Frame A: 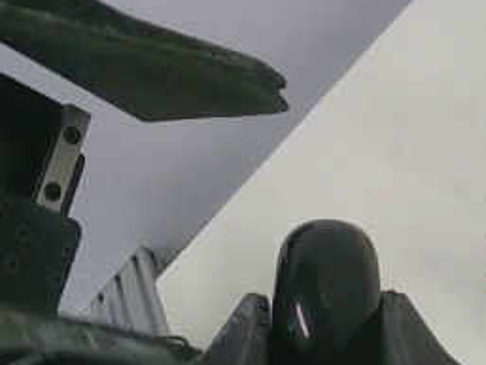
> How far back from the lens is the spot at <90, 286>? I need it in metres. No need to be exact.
0.85 meters
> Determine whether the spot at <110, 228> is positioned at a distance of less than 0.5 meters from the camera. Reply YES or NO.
NO
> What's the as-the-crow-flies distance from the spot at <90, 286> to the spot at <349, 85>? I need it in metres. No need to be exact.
0.37 meters
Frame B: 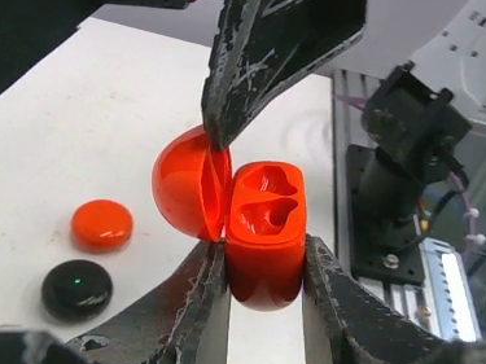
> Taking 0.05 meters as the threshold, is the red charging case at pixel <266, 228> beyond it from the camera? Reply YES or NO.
YES
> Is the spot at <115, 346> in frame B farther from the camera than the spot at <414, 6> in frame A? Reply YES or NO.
NO
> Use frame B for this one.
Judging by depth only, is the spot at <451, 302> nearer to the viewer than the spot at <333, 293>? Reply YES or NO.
NO
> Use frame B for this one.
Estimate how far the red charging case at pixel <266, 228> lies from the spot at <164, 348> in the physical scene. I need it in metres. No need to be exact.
0.06 meters
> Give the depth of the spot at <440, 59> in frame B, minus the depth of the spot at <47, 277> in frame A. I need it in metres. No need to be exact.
0.19 meters
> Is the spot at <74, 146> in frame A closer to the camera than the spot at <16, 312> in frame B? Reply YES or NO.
YES
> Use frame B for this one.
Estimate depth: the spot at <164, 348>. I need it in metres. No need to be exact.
0.07 meters
